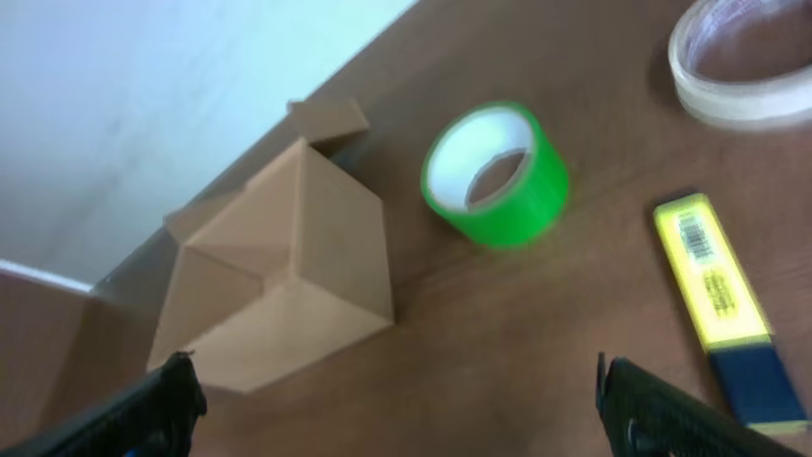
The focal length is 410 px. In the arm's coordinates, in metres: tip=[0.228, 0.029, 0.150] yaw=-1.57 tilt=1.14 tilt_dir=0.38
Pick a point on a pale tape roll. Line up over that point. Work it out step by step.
Pale tape roll: at (763, 103)
Spot straight below the gripper: (610, 439)
Error right in the image ≈ 0.117 m
Error up in the image ≈ 0.146 m
Image right, in the arm's axes = (cos(yaw), sin(yaw)) = (cos(-1.57), sin(-1.57)) = (0.001, -1.000)
Image up, in the arm's axes = (-sin(yaw), cos(yaw)) = (1.000, 0.001)
Move = error right · image right + error up · image up = 0.117 · (0.001, -1.000) + 0.146 · (1.000, 0.001) = (0.146, -0.117) m
Target = tip + move = (0.228, 0.029) + (0.146, -0.117) = (0.374, -0.088) m
Distance to move = √(0.146² + (-0.117)²) = 0.187 m
Already lined up (within 0.02 m)? 0.187 ≥ 0.02, so no
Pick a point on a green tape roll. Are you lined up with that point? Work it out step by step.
Green tape roll: at (495, 132)
Spot straight below the gripper: (610, 439)
Error right in the image ≈ -0.021 m
Error up in the image ≈ 0.202 m
Image right, in the arm's axes = (cos(yaw), sin(yaw)) = (cos(-1.57), sin(-1.57)) = (0.001, -1.000)
Image up, in the arm's axes = (-sin(yaw), cos(yaw)) = (1.000, 0.001)
Move = error right · image right + error up · image up = -0.021 · (0.001, -1.000) + 0.202 · (1.000, 0.001) = (0.202, 0.021) m
Target = tip + move = (0.228, 0.029) + (0.202, 0.021) = (0.430, 0.050) m
Distance to move = √(0.202² + 0.021²) = 0.203 m
Lined up (within 0.02 m)? 0.203 ≥ 0.02, so no
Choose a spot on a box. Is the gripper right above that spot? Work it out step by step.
Box: at (281, 293)
Spot straight below the gripper: (610, 439)
Error right in the image ≈ -0.163 m
Error up in the image ≈ 0.091 m
Image right, in the arm's axes = (cos(yaw), sin(yaw)) = (cos(-1.57), sin(-1.57)) = (0.001, -1.000)
Image up, in the arm's axes = (-sin(yaw), cos(yaw)) = (1.000, 0.001)
Move = error right · image right + error up · image up = -0.163 · (0.001, -1.000) + 0.091 · (1.000, 0.001) = (0.091, 0.163) m
Target = tip + move = (0.228, 0.029) + (0.091, 0.163) = (0.319, 0.192) m
Distance to move = √(0.091² + 0.163²) = 0.187 m
Lined up (within 0.02 m)? 0.187 ≥ 0.02, so no
